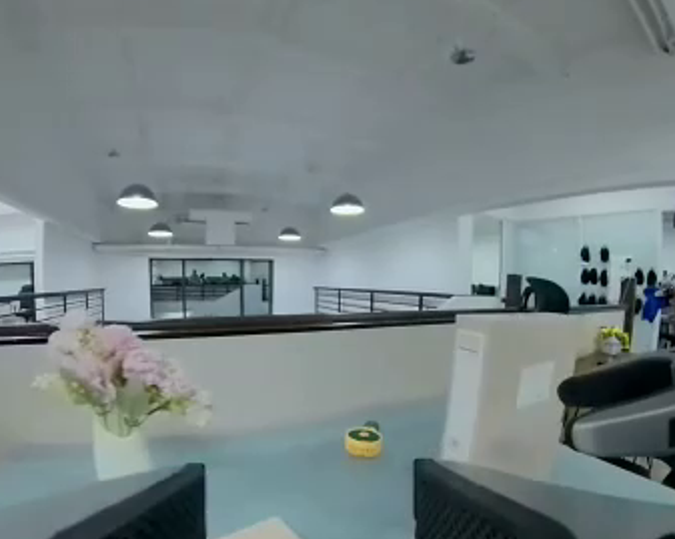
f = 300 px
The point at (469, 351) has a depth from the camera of 0.4 m.
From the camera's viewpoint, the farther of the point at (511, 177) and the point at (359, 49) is the point at (511, 177).
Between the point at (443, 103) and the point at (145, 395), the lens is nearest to the point at (145, 395).
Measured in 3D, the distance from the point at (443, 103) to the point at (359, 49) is 1.4 m.
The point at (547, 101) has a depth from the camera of 2.9 m.
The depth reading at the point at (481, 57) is 2.9 m.
